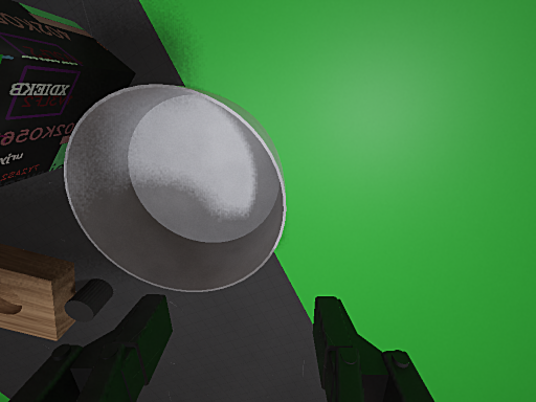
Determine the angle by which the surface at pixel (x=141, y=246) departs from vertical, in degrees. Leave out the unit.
3
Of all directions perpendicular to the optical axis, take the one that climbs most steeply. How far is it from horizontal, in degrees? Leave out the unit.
24
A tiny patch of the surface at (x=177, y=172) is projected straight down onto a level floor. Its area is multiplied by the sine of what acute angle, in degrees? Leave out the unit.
90
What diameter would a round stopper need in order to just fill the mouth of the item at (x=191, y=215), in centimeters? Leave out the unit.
10.5
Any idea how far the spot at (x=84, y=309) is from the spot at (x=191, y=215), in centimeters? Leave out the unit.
11.2
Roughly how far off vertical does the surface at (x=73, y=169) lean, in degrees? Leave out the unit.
1
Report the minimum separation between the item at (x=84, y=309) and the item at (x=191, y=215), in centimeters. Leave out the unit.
7.9
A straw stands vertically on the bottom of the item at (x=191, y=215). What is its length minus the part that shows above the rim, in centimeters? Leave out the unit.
4.6
